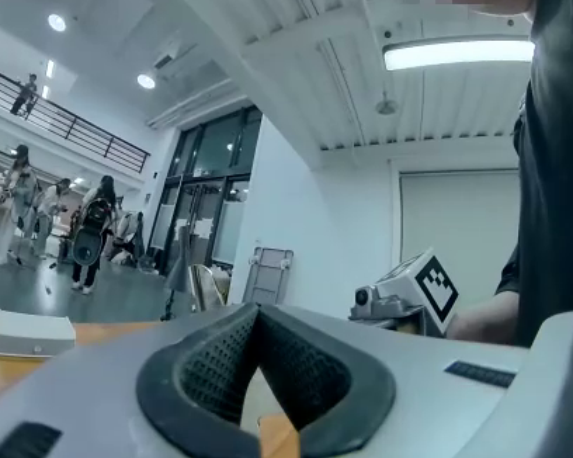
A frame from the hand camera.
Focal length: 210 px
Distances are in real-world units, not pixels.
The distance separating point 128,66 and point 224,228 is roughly 14.0 feet.
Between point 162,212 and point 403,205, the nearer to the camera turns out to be point 403,205.
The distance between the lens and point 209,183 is 14.1 feet.
